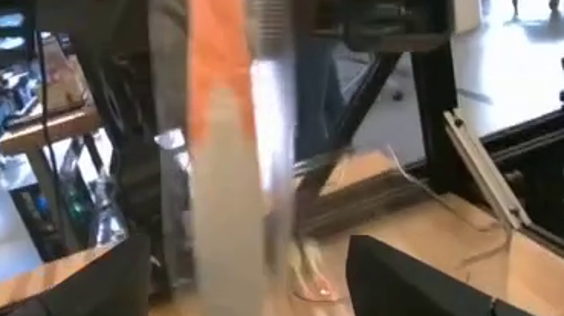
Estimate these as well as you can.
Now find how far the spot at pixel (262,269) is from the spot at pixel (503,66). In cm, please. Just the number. 373.9
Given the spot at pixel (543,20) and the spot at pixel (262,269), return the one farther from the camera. spot at pixel (543,20)
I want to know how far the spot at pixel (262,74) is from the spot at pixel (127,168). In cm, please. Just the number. 43.8
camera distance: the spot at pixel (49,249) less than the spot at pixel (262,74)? No.
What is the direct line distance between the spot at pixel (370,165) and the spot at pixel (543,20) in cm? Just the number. 412.8
